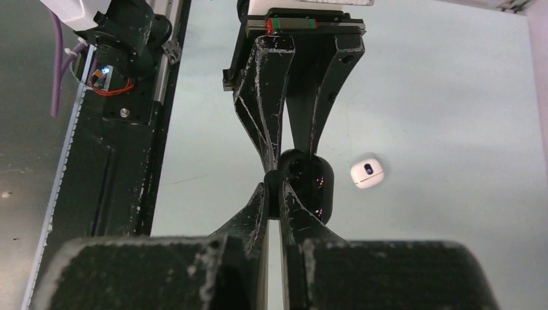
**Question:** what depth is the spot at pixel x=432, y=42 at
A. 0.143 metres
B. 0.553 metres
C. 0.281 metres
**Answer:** B

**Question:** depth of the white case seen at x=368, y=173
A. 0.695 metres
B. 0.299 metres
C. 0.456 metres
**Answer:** C

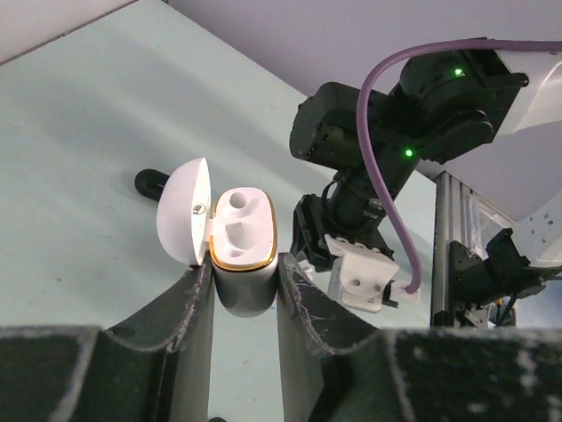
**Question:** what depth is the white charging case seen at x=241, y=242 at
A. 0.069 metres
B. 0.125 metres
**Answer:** B

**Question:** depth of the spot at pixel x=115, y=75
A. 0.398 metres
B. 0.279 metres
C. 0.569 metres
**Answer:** C

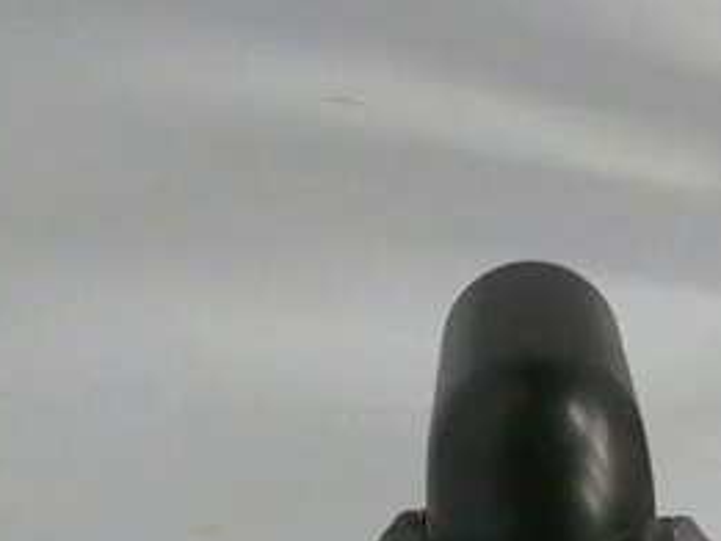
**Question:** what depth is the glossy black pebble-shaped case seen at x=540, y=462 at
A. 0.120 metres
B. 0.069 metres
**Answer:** A

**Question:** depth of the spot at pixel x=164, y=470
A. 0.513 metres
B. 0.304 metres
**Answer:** A

